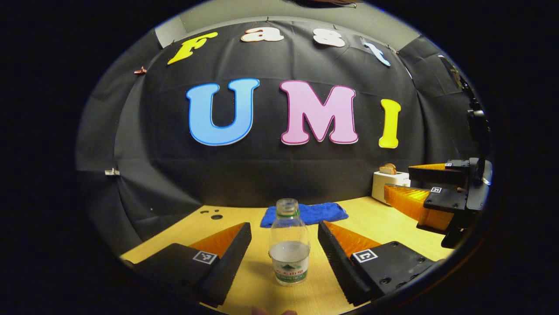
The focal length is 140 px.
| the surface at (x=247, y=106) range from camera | 20.0 inches |
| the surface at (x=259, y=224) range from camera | 18.5 inches |
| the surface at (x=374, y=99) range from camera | 21.9 inches |
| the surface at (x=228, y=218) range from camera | 20.0 inches |
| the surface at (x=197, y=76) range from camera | 18.3 inches |
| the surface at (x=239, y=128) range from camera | 20.3 inches |
